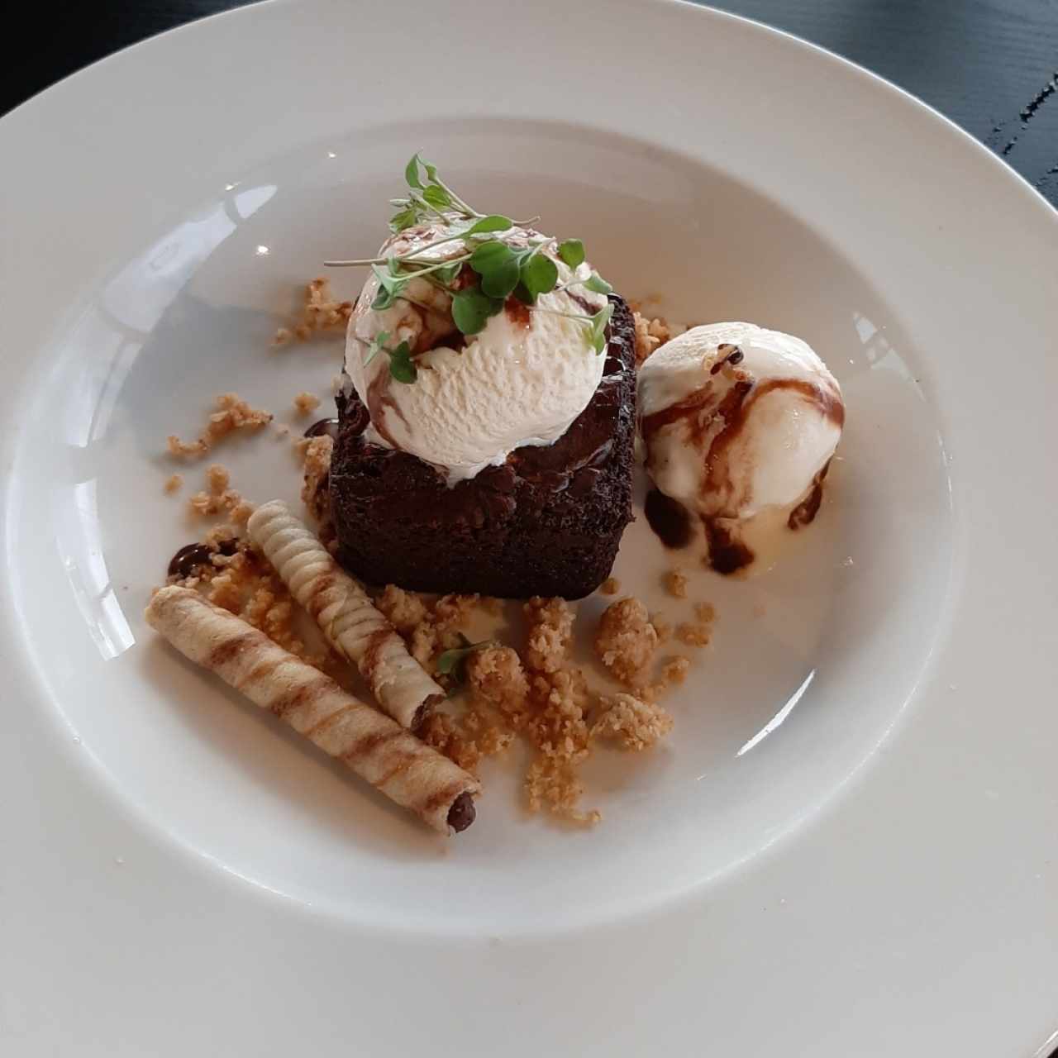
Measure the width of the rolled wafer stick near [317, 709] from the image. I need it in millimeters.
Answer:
12
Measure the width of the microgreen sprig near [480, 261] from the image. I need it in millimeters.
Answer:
34
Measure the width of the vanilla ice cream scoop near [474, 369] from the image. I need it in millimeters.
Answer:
49
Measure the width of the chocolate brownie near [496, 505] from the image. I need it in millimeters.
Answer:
56
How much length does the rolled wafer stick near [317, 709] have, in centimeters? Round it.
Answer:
8
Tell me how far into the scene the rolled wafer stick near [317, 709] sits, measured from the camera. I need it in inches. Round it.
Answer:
12
